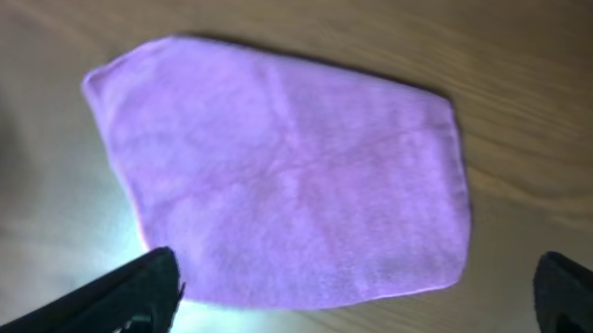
Projected onto the approach axis, the distance from the fingertips to the purple cloth at (284, 156) comes to 23.2 centimetres.
Relative to the jaws, the side-to-side position of the purple cloth at (284, 156) is 6.3 centimetres left.
